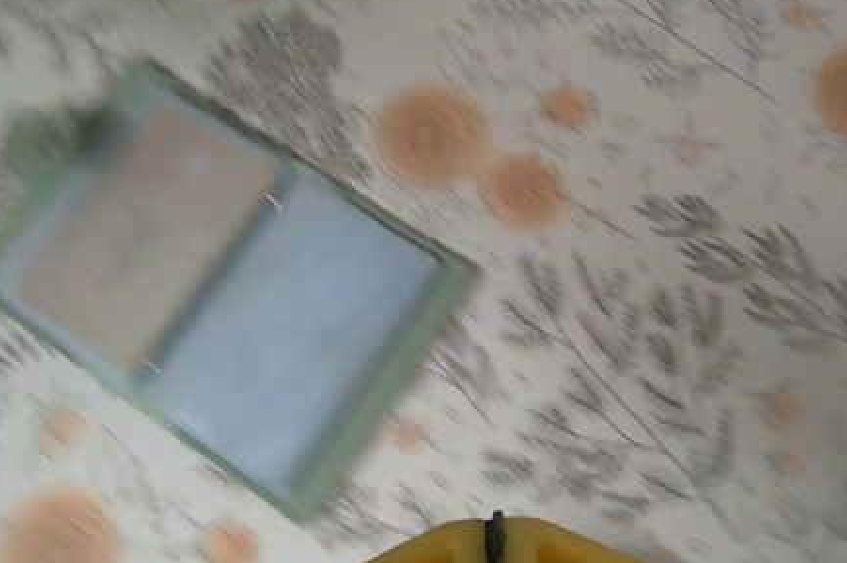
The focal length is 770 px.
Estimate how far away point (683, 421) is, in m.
0.267
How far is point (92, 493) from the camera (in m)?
0.260
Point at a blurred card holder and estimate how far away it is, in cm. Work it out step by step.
Pixel: (223, 298)
Edges: (122, 394), (286, 148)
Span in pixels = sqrt((286 - 122)^2 + (394 - 148)^2) = 296 px
Real span: about 10.5 cm
Depth = focal length * real span / span in pixels = 770 * 10.5 / 296 = 27.3 cm
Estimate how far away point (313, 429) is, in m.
0.258
